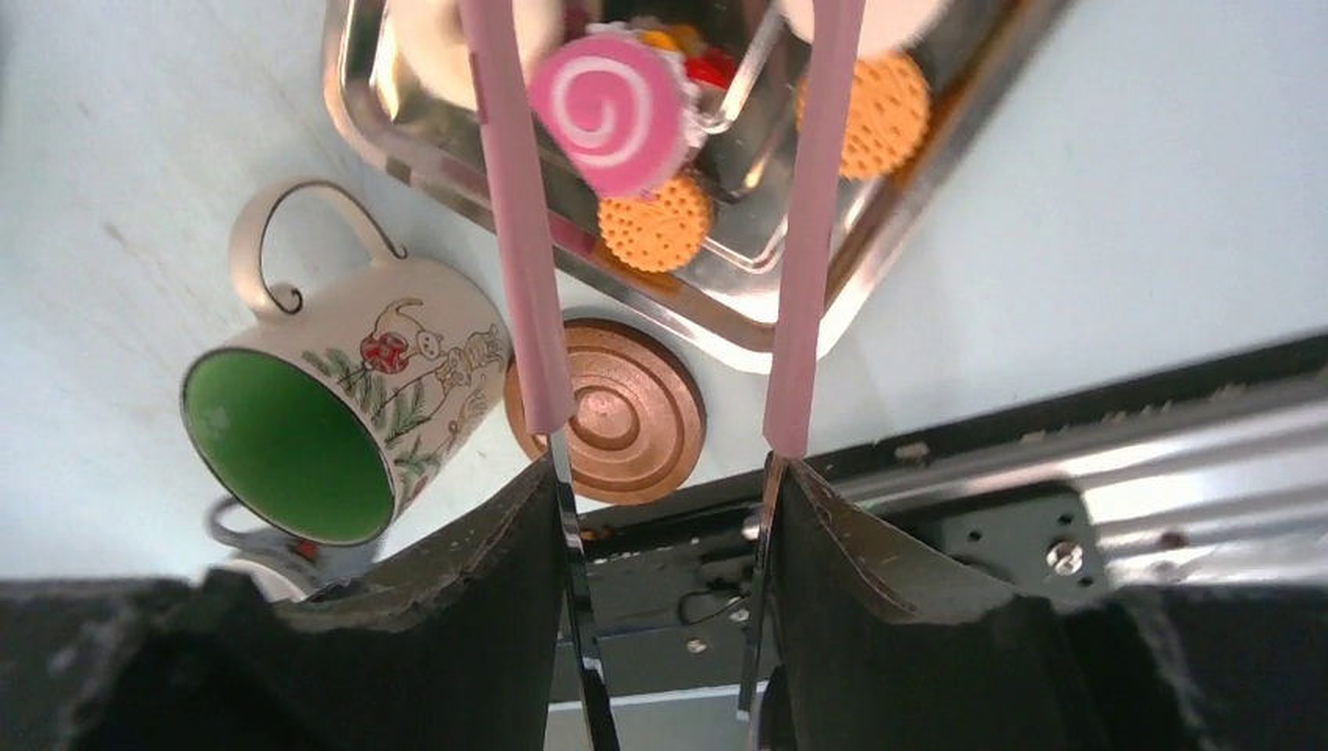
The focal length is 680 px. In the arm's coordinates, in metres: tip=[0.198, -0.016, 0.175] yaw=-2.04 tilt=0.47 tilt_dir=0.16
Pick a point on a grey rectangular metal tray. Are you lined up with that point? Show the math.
Grey rectangular metal tray: pixel (711, 301)
Going straight down, the gripper lands at: (782, 233)
Offset right in the image: about -0.031 m
Offset up in the image: about -0.035 m
Image right, in the arm's axes = (cos(yaw), sin(yaw)) = (cos(-2.04), sin(-2.04)) = (-0.452, -0.892)
Image up, in the arm's axes = (-sin(yaw), cos(yaw)) = (0.892, -0.452)
Move = offset right * image right + offset up * image up = -0.031 * (-0.452, -0.892) + (-0.035) * (0.892, -0.452) = (-0.017, 0.043) m
New position = tip + move = (0.198, -0.016) + (-0.017, 0.043) = (0.181, 0.027) m
Distance to move = sqrt((-0.017)^2 + 0.043^2) = 0.046 m
Lined up (within 0.02 m)? 0.046 >= 0.02, so no
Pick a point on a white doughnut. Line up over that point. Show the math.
White doughnut: pixel (445, 39)
Going straight down, the gripper lands at: (782, 233)
Offset right in the image: about -0.128 m
Offset up in the image: about 0.076 m
Image right, in the arm's axes = (cos(yaw), sin(yaw)) = (cos(-2.04), sin(-2.04)) = (-0.452, -0.892)
Image up, in the arm's axes = (-sin(yaw), cos(yaw)) = (0.892, -0.452)
Move = offset right * image right + offset up * image up = -0.128 * (-0.452, -0.892) + 0.076 * (0.892, -0.452) = (0.126, 0.080) m
New position = tip + move = (0.198, -0.016) + (0.126, 0.080) = (0.324, 0.064) m
Distance to move = sqrt(0.126^2 + 0.080^2) = 0.149 m
Lined up to begin with (within 0.02 m)? 0.149 >= 0.02, so no
